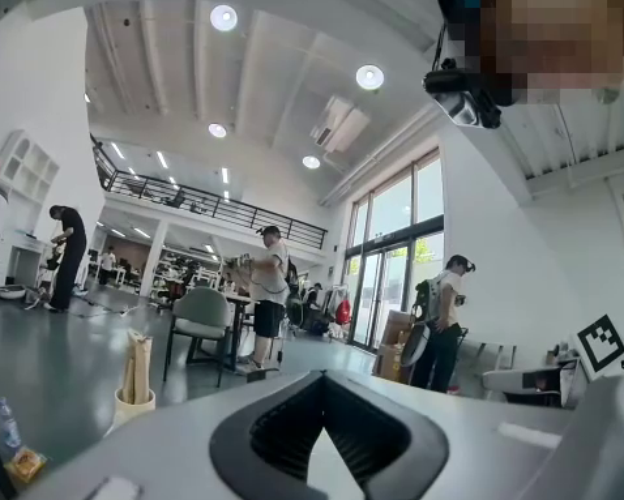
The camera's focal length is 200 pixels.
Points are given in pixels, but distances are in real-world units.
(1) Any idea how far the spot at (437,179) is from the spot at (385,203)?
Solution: 1.64 m
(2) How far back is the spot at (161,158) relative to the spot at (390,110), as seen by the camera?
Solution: 2.34 m
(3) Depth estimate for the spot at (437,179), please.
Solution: 3.57 m
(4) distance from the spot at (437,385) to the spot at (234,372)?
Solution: 2.04 m
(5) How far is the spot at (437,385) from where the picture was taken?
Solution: 1.45 m
